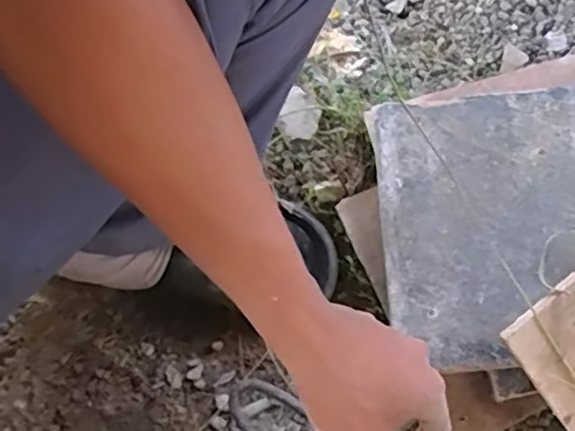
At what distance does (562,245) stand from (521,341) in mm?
109

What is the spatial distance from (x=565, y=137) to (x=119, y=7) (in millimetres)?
422

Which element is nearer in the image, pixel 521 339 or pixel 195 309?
pixel 521 339

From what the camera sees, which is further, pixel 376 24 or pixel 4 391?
pixel 376 24

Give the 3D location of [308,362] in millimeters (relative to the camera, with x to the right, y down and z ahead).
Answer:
(14, 79, 348)

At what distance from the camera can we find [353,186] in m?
0.621

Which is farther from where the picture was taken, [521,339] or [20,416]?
[20,416]

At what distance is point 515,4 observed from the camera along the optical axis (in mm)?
660

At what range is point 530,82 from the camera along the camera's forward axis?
1.882 feet

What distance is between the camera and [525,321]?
0.446 m

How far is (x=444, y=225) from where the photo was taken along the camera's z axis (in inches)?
20.94

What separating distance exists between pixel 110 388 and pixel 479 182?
38.6 centimetres

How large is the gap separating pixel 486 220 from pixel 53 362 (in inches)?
16.51

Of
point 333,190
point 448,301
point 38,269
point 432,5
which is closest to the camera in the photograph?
point 38,269

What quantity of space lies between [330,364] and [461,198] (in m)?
0.251

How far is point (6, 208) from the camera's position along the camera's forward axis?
39.2 cm

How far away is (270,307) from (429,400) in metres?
0.118

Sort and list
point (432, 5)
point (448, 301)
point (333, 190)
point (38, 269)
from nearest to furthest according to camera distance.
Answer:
point (38, 269) → point (448, 301) → point (333, 190) → point (432, 5)

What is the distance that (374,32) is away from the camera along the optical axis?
70.0cm

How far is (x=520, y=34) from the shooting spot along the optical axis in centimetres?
64.7

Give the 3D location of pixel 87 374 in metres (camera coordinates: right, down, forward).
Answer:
(-0.177, 0.144, 0.630)

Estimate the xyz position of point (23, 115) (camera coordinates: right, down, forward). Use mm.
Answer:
(-140, -56, 370)

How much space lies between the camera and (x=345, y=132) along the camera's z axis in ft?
2.098
